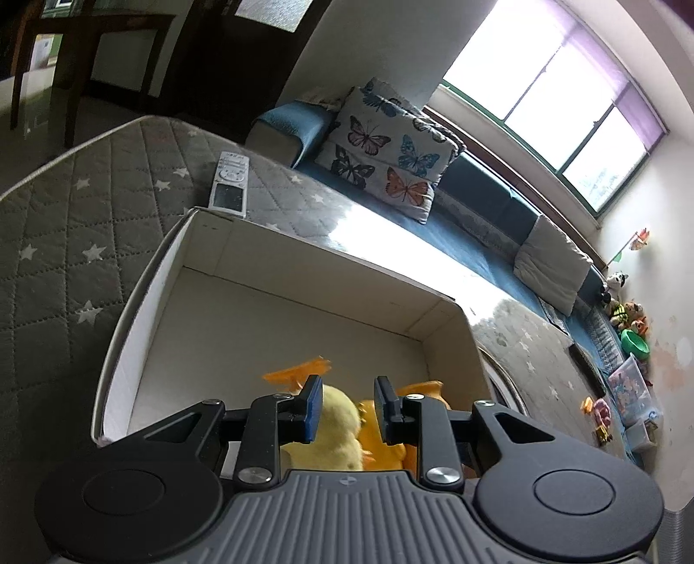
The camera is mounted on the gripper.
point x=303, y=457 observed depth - 0.18 m.
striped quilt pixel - Can't see any striped quilt.
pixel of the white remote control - x=230, y=185
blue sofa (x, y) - x=477, y=182
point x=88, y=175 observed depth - 0.28 m.
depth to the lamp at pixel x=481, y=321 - Not found.
